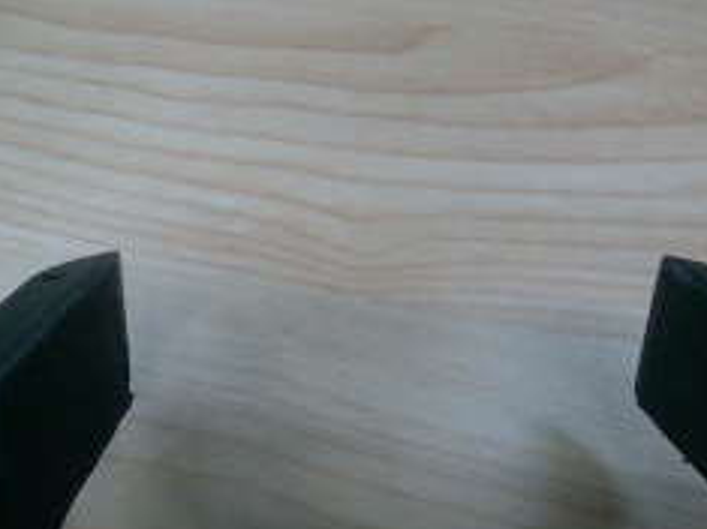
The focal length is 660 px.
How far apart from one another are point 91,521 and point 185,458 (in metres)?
0.02

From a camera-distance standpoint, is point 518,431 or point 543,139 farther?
point 543,139

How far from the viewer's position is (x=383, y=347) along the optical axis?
0.392 ft

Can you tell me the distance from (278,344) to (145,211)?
0.137ft

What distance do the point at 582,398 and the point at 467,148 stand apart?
6.0 centimetres

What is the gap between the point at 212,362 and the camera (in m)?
0.12

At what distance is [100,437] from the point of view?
0.09m

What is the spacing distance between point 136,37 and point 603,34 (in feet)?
0.39

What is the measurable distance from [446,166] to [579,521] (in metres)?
0.07

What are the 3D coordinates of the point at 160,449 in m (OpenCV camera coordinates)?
(-0.032, 0.031, 0.107)

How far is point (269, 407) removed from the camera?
112 mm

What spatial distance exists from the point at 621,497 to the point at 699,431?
0.087ft

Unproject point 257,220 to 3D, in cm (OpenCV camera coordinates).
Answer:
(-2.0, -0.9, 13.4)

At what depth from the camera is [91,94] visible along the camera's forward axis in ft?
0.50

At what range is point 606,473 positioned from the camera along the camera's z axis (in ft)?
0.36

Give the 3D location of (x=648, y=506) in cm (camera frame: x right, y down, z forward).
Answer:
(4.7, 3.8, 10.6)

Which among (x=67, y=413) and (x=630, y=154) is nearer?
(x=67, y=413)

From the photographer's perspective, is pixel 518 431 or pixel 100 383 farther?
pixel 518 431

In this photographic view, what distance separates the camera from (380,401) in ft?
0.37

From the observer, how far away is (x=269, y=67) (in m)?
0.16

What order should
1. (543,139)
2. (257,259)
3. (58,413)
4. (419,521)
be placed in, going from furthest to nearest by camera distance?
(543,139), (257,259), (419,521), (58,413)

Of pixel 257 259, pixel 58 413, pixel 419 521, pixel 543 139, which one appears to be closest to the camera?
pixel 58 413

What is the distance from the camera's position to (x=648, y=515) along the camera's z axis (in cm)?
10.6
